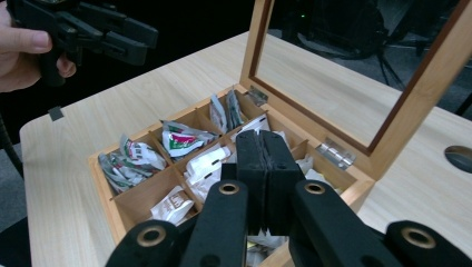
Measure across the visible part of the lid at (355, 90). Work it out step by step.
Real size ≈ 21.9 cm
Edges: (249, 90), (445, 90)
Apparent size = 445 − 249 = 196 px
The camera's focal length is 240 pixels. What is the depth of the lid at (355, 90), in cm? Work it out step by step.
Distance = focal length × real size ÷ apparent size = 240 × 21.9 ÷ 196 = 26.8 cm
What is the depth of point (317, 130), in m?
0.276
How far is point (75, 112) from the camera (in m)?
0.481
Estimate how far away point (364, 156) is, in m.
0.240
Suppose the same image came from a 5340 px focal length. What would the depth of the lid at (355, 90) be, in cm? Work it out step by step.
Distance = focal length × real size ÷ apparent size = 5340 × 21.9 ÷ 196 = 596.7 cm
